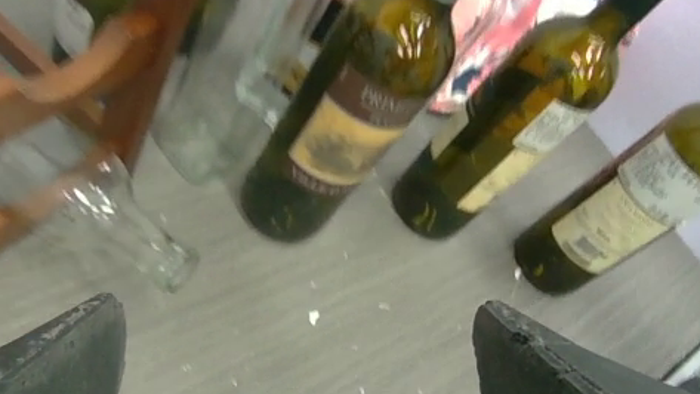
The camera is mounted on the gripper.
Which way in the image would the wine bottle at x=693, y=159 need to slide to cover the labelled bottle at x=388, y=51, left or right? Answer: left
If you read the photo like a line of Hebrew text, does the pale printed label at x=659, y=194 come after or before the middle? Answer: before
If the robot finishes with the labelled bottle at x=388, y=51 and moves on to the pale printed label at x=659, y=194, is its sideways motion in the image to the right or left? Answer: right
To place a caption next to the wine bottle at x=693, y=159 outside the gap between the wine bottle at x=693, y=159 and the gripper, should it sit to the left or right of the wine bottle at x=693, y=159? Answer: right
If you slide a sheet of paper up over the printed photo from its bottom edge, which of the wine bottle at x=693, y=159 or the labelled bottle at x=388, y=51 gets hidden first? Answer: the wine bottle
